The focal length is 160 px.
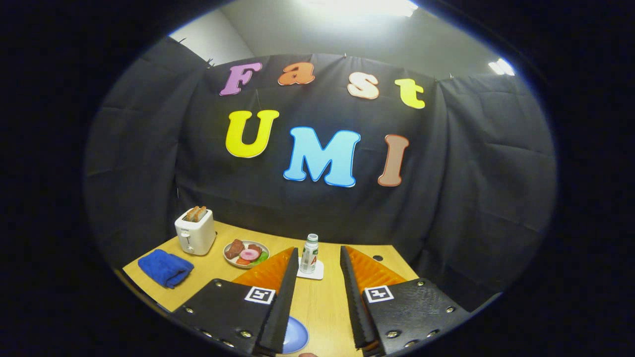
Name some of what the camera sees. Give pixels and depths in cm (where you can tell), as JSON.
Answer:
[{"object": "small bottle", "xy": [309, 254], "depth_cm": 51.3}, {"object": "white toaster", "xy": [195, 230], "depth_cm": 42.7}, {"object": "blue towel", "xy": [165, 267]}, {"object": "wooden bench", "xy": [317, 297], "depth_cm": 40.3}]

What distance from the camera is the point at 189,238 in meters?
0.413

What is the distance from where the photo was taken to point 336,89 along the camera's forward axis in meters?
0.687

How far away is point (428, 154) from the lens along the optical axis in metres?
0.724

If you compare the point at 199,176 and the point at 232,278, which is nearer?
the point at 232,278

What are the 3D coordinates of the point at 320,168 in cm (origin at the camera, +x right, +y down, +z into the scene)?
(-0.1, -8.5, 74.8)

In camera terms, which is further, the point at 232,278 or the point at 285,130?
the point at 285,130

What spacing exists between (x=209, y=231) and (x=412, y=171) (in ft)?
3.328

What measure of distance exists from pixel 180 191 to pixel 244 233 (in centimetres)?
59.0

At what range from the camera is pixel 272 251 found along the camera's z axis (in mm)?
647

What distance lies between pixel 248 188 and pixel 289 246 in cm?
38.8

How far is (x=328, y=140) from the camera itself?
728 millimetres

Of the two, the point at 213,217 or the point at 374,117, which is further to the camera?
the point at 213,217

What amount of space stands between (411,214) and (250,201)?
857mm

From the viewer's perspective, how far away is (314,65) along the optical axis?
661 millimetres

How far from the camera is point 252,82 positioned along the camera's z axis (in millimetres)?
683

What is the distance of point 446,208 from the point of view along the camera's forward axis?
700mm

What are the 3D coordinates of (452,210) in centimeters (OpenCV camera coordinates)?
(71.2, 16.2, 65.9)
